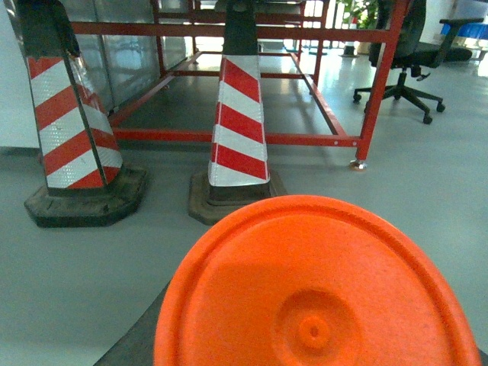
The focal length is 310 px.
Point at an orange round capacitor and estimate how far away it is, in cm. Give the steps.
Pixel: (313, 285)
Edges: (171, 280), (445, 280)
Size in pixels = 445 - 171 = 274 px
Actual size: about 7.0 cm
Depth = focal length * actual size / size in pixels = 310 * 7.0 / 274 = 7.9 cm
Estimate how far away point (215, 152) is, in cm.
101.1
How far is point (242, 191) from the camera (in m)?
1.07
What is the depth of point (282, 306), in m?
0.08
